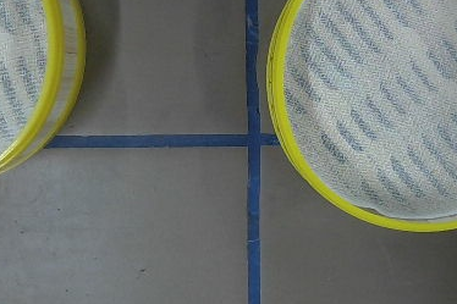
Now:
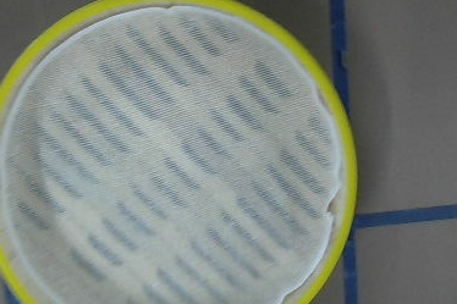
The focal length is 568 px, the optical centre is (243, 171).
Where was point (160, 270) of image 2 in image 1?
[393, 158]
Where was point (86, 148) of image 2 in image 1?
[345, 47]
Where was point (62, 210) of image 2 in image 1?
[319, 99]
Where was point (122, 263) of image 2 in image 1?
[362, 149]
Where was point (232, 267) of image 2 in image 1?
[455, 161]
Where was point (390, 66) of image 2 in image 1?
out of view
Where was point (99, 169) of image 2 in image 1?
[353, 66]
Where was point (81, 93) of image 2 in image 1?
out of view
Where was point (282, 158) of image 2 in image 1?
out of view
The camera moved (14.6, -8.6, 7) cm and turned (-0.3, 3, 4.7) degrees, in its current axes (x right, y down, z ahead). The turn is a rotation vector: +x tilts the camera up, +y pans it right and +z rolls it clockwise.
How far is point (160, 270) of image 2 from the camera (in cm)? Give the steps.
Match in image 1: (393, 158)
Lens distortion: small
Corrected for the turn = (393, 158) rotated by (0.3, -3, -4.7) degrees = (360, 144)
Disparity in x = 360 - 160 = 200 px
Pixels from centre = 360 - 243 = 117 px
Depth = (focal length × move right - pixels from centre × move ahead) / disparity = (568 × 14.6 - 117 × 7) / 200 = (8292.8 - 819) / 200 = 7473.8 / 200 = 37.4 cm
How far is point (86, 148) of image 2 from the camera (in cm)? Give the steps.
Match in image 1: (345, 47)
Lens distortion: small
Corrected for the turn = (345, 47) rotated by (0.3, -3, -4.7) degrees = (304, 38)
Disparity in x = 304 - 86 = 218 px
Pixels from centre = 304 - 243 = 61 px
Depth = (focal length × move right - pixels from centre × move ahead) / disparity = (568 × 14.6 - 61 × 7) / 218 = (8292.8 - 427) / 218 = 7865.8 / 218 = 36.1 cm
